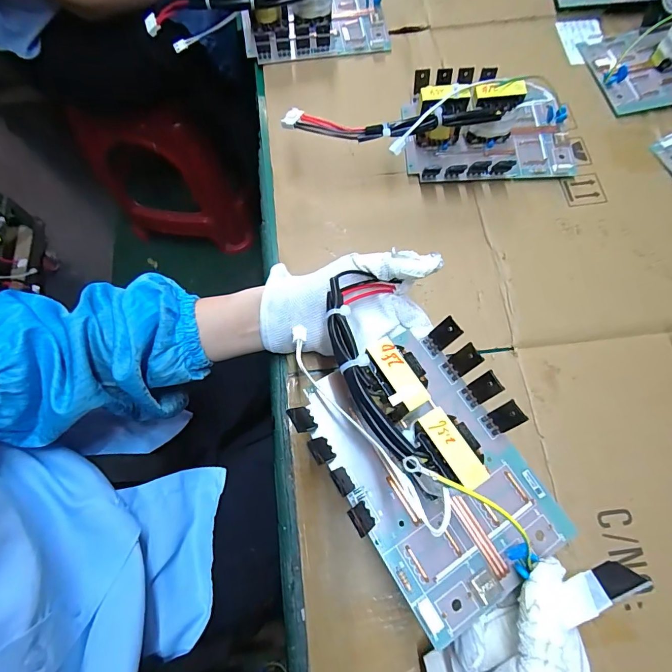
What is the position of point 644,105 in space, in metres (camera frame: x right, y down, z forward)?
(0.334, -0.249, 0.432)

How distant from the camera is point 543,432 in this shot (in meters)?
0.327

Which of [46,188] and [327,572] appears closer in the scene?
[327,572]

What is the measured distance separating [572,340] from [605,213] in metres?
0.140

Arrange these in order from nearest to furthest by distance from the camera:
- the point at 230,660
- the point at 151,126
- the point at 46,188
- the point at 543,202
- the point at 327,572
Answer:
the point at 327,572 → the point at 543,202 → the point at 230,660 → the point at 151,126 → the point at 46,188

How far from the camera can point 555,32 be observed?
18.85 inches

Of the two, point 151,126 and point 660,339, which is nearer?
point 660,339

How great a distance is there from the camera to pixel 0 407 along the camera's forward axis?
279 mm

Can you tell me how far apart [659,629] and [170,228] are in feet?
4.001

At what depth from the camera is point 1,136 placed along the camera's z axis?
1373mm

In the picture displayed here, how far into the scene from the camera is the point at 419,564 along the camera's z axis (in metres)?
0.234

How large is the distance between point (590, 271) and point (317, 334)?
0.867 feet

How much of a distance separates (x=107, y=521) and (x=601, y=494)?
390 mm

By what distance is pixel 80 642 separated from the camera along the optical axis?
0.263m

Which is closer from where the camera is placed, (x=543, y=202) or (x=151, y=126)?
(x=543, y=202)

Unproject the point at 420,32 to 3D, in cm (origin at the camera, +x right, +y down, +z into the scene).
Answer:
(10.0, -36.3, 47.5)

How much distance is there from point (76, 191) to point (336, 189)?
1.474 metres

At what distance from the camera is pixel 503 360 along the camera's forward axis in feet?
1.138

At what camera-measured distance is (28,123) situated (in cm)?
129.6

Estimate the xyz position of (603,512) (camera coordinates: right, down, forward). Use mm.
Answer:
(205, 135, 308)

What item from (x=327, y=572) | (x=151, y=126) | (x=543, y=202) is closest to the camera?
(x=327, y=572)

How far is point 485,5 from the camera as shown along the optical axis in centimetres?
48.1

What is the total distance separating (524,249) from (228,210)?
87.7 cm
